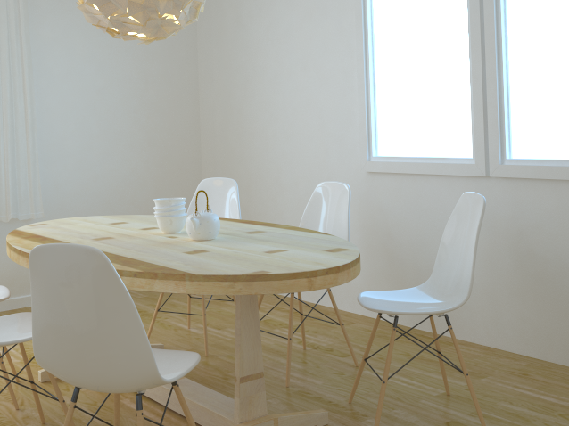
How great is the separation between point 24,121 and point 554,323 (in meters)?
3.58

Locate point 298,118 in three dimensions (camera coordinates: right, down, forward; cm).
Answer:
(9, -64, 532)

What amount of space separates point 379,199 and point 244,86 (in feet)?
5.08

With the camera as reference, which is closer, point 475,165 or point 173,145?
point 475,165

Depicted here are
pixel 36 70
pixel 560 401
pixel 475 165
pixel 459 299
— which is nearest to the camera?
pixel 459 299

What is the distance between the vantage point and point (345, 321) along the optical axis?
489 cm

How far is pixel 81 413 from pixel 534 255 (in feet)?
7.42

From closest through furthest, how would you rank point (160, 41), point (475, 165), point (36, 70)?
point (475, 165) → point (36, 70) → point (160, 41)

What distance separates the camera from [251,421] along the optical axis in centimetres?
308

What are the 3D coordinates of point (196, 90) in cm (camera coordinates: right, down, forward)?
(-70, -98, 625)

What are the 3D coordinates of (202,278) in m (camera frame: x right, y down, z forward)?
(-0.27, 0.21, 2.63)

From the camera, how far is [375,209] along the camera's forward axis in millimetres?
4827

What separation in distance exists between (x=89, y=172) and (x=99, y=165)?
0.09 m

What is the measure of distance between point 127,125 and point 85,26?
0.80 m

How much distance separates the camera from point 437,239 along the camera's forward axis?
447cm

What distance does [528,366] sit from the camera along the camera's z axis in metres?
3.94

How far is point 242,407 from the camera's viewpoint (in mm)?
3063

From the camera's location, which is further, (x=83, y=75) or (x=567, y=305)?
(x=83, y=75)

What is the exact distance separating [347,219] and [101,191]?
2.50m

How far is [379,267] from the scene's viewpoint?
4.86 m

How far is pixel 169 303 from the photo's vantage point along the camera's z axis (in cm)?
551

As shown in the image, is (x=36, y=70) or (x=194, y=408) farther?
(x=36, y=70)

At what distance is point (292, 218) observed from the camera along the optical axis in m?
5.47
